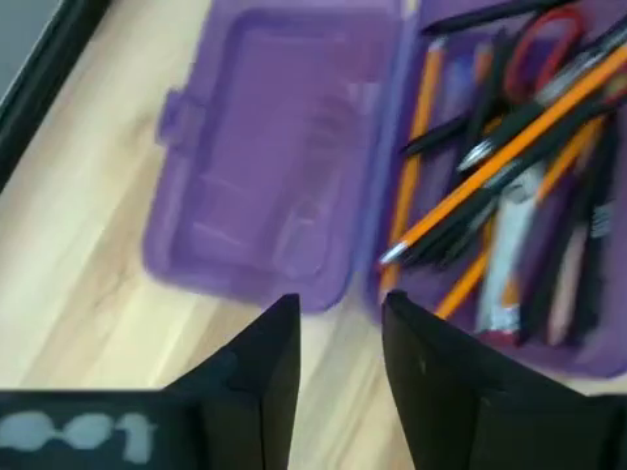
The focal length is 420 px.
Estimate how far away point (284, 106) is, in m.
0.291
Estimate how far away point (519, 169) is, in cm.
22.8
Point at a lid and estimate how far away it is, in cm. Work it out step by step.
Location: (269, 119)
Edge pixels: (161, 119), (370, 160)
Apparent size = √((370 − 161)² + (160 − 119)²) = 213 px
Real size ≈ 14.4 cm
Depth = focal length × real size / apparent size = 420 × 14.4 / 213 = 28.4 cm
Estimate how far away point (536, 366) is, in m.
0.236
